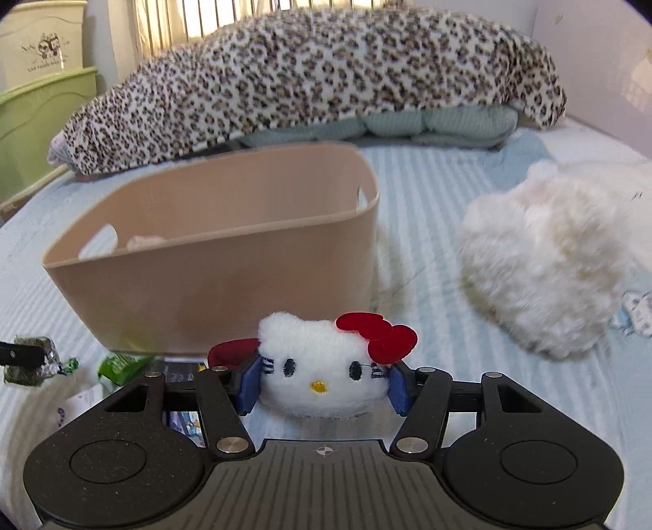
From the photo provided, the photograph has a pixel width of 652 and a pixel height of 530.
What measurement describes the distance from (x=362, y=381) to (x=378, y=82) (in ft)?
2.096

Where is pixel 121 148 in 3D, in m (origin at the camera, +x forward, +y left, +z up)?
(0.667, 0.596, 0.409)

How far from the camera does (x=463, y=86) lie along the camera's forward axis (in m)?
0.496

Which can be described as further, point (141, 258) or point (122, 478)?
point (141, 258)

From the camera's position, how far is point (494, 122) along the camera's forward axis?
56.2 cm

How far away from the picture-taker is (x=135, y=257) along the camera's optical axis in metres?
0.167

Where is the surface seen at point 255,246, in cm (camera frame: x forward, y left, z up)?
(17.2, 4.1, 2.5)

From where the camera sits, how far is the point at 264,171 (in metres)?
0.333

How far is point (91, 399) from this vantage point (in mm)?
192

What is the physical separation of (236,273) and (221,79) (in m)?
0.622

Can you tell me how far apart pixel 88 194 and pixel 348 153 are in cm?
79.2

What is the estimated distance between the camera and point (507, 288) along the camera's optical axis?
0.209 meters

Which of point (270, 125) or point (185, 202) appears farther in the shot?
point (270, 125)

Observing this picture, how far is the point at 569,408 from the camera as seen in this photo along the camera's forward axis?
0.175 metres

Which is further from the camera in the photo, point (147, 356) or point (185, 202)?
point (185, 202)

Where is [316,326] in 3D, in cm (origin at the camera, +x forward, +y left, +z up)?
(13.2, 0.4, -1.6)

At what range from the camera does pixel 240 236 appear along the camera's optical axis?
0.166 meters

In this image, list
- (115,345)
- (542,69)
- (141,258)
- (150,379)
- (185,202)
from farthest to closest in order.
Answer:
(542,69), (185,202), (115,345), (141,258), (150,379)

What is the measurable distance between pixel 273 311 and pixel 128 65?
1864mm

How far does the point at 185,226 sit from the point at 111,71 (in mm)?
1585

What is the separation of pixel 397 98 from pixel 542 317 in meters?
0.560

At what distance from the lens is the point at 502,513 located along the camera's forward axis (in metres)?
0.035

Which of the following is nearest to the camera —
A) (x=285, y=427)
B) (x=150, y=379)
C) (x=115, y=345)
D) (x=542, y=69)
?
(x=150, y=379)
